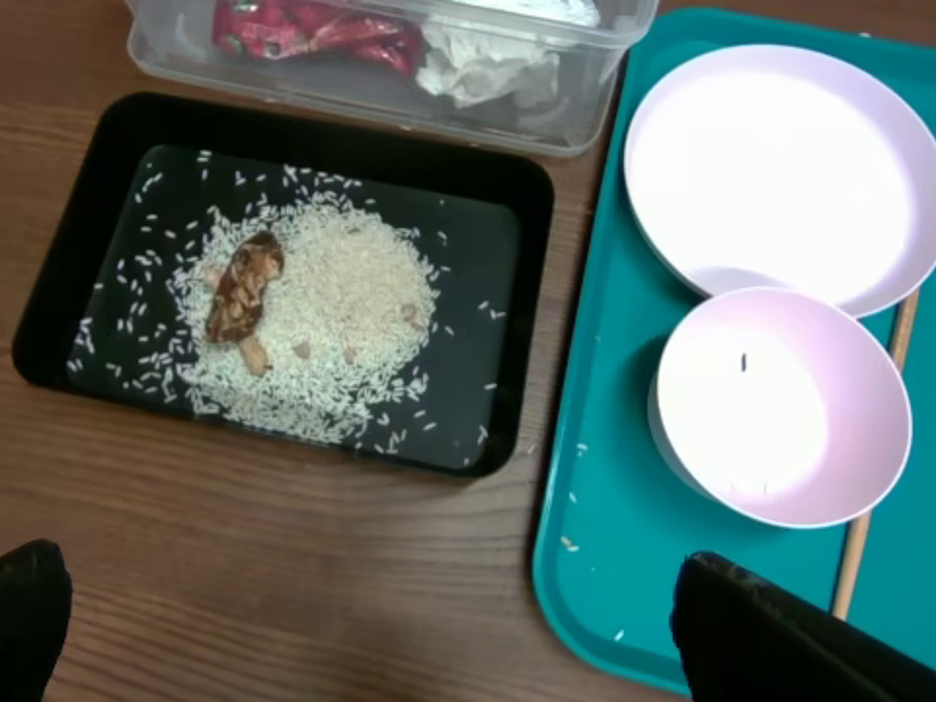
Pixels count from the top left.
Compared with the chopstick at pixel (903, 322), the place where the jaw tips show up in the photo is lower.
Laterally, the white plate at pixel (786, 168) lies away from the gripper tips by 254 mm right.
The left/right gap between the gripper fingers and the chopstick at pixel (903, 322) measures 304 mm right.
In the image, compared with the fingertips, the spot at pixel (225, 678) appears lower.
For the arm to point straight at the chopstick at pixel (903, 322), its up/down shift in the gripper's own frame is 70 mm down.
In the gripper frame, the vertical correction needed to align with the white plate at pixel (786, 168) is 4 mm up.
